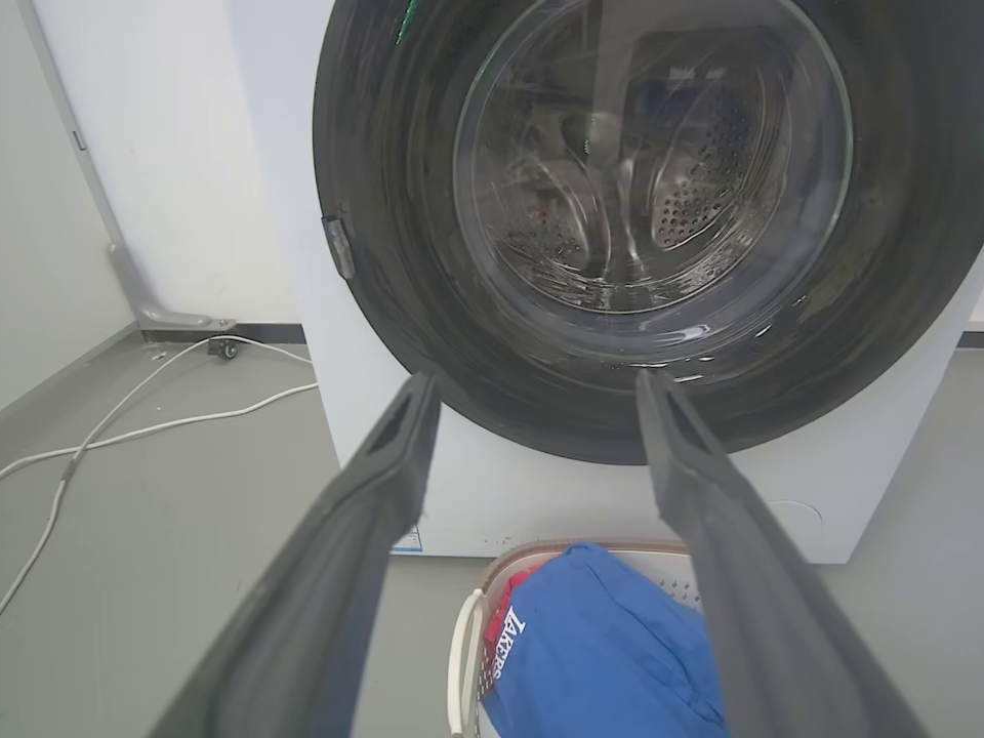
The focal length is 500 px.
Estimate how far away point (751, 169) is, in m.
0.417
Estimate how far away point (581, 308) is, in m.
0.495
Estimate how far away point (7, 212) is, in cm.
81.5
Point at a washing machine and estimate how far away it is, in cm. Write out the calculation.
Position in the image: (607, 188)
Edge pixels: (292, 281), (983, 281)
Size in the image = 983 - 292 = 691 px
Physical size ≈ 60.0 cm
Depth = focal length · physical size / size in the image = 500 · 60.0 / 691 = 43.4 cm
